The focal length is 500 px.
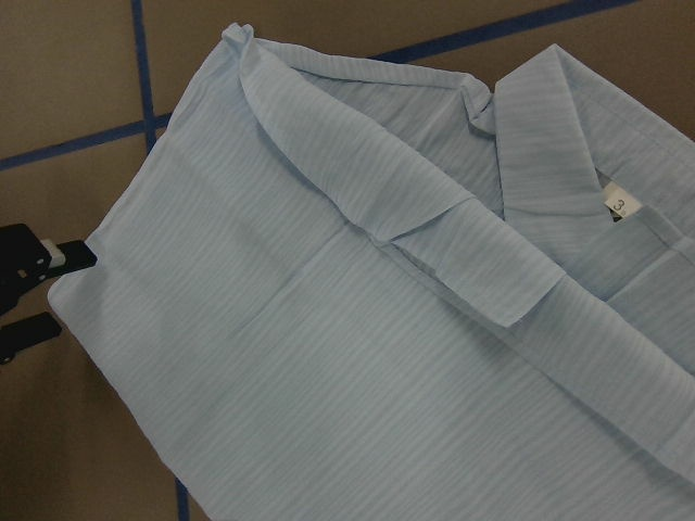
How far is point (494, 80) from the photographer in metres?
0.30

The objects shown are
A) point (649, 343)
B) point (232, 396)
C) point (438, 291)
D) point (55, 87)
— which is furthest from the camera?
point (55, 87)

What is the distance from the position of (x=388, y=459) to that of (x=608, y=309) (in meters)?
0.16

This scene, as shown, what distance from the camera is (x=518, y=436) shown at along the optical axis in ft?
0.95

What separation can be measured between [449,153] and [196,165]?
0.18 meters

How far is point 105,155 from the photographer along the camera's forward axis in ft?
1.29

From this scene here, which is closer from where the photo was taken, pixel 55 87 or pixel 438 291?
pixel 438 291

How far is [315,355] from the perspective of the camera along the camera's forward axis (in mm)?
332

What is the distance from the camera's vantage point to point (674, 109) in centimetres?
26.8

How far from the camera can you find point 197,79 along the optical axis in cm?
36.2

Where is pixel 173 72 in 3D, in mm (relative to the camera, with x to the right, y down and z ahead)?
(-131, -139, 374)

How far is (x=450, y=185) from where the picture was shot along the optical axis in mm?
299

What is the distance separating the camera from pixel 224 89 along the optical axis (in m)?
0.35

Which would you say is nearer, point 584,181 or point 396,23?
point 584,181

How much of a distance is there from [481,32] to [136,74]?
0.843 feet

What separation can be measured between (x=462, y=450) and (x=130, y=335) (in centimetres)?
25.2

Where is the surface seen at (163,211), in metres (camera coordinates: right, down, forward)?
(-0.137, -0.035, 0.372)

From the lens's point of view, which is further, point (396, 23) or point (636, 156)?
point (396, 23)

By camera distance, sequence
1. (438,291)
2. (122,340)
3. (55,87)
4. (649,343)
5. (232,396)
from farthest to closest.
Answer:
(55,87), (122,340), (232,396), (438,291), (649,343)

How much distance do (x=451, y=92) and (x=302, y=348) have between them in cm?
18.9

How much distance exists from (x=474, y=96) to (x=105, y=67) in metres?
0.29

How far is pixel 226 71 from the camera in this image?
13.85 inches

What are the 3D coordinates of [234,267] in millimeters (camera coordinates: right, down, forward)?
(-81, 6, 353)
